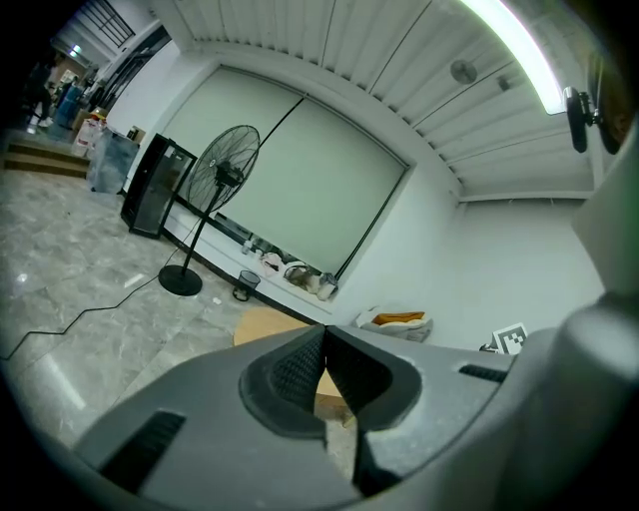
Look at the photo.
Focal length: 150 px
Question: What's the distance from my viewpoint to the table at (261, 325), in meters? Digits only.
Answer: 0.67

Question: Where along the depth axis is the surface at (191, 276), counting from the camera, in meters? Digits only.
Answer: 1.11

Question: Length of the straight line joining the table at (261, 325) and the surface at (453, 249), in meters? Digits only.
Answer: 2.32

Question: Find the distance between the surface at (346, 258) and the surface at (182, 227). Measure in meters. Digits only.
Answer: 2.00

Question: Is it the surface at (453, 249) or the surface at (182, 227) that's farther from the camera?
Answer: surface at (453, 249)

Question: Can you tell how far the surface at (346, 258) is from the camera, in meters? Digits only.
Answer: 1.91

Question: Depth to the surface at (353, 276), please. Measure in meters. Digits only.
Answer: 1.70

Question: I want to know how far the surface at (346, 121) is from the camera. Measure in meters. Digits only.
Answer: 1.54

